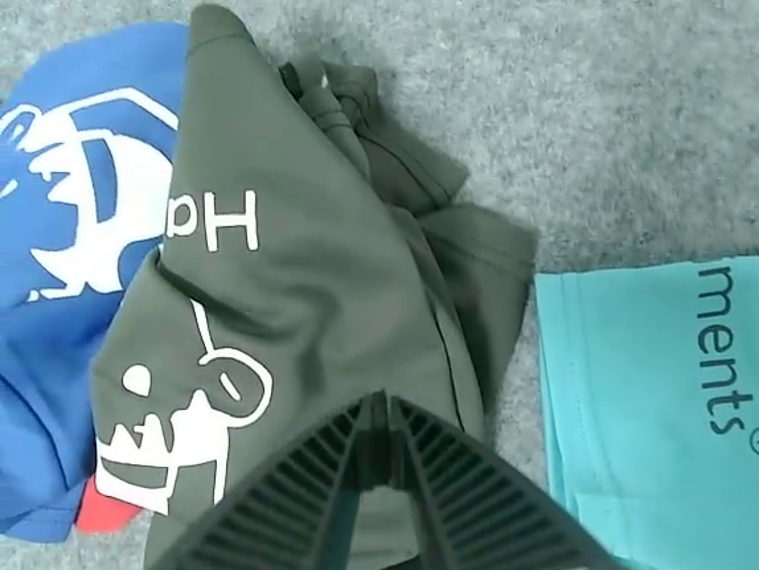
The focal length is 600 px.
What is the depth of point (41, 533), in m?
0.250
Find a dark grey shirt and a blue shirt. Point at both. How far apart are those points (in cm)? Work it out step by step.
Dark grey shirt: pixel (304, 324), depth ≈ 20.3 cm
Blue shirt: pixel (65, 230), depth ≈ 20.5 cm
Offset in the image plane ≈ 8.8 cm
Depth offset = 20.5 - 20.3 = 0.2 cm
Total distance = sqrt(offset in the image plane^2 + depth offset^2) = sqrt(8.8^2 + 0.2^2) = 8.8 cm
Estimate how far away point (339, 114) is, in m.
0.213
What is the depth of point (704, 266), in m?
0.245
